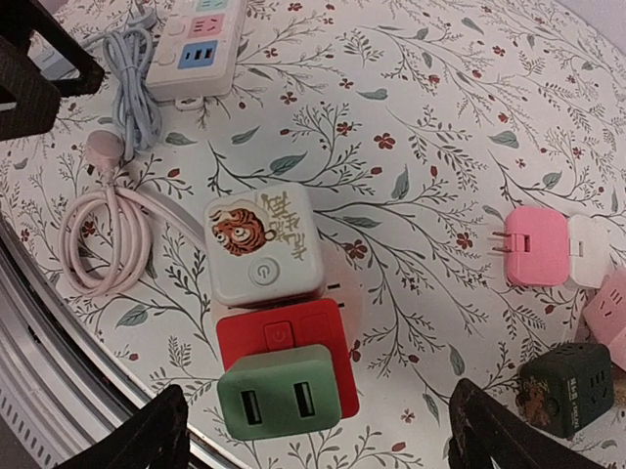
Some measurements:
[request] If the photo is revealed on screen with an upward wipe, which of the plug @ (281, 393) or the white cube socket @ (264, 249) shows up first?
[reply] The plug
[request] Going from the top of the image toward the bottom, which do you get to later: the plug or the white cube socket?
[reply] The plug
